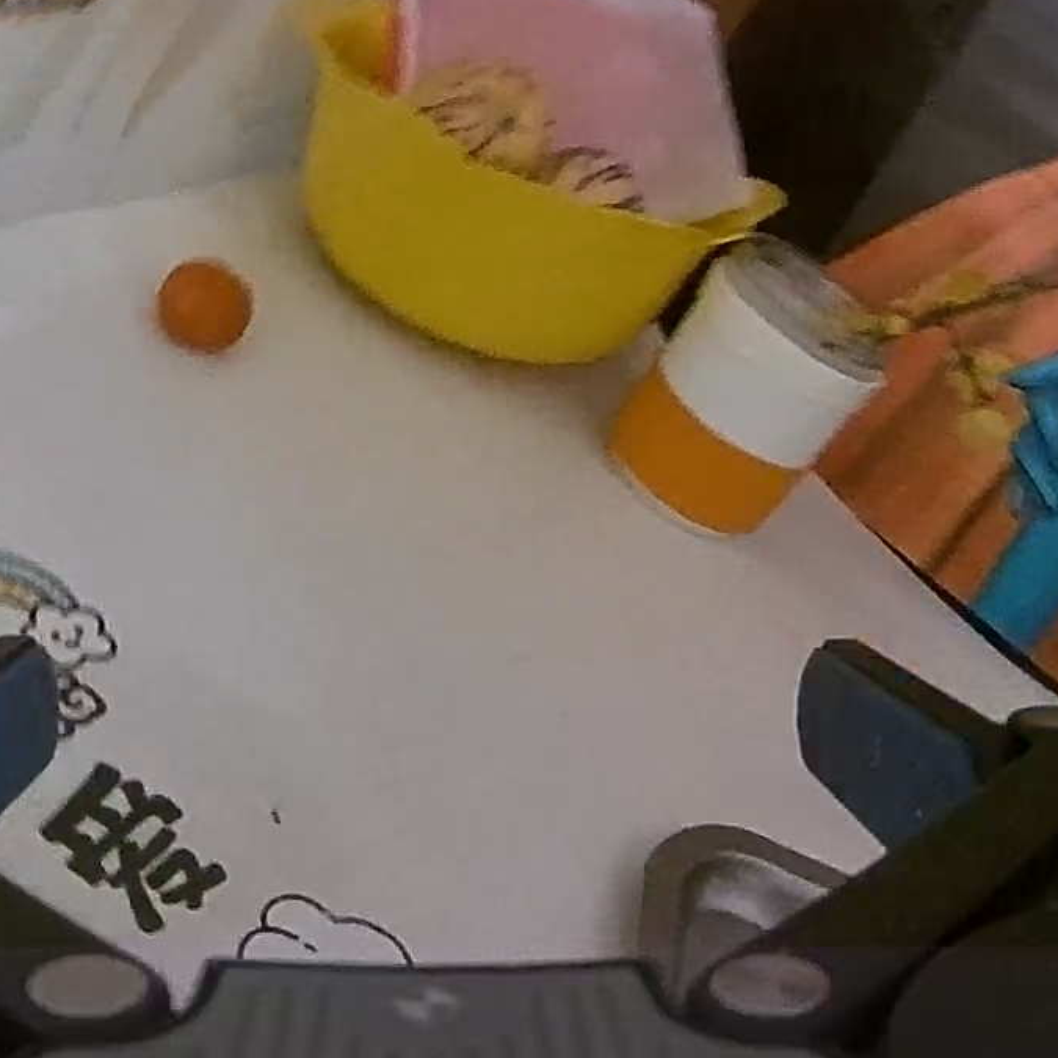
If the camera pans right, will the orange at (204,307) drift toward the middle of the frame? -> no
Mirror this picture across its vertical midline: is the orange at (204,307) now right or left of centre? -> right
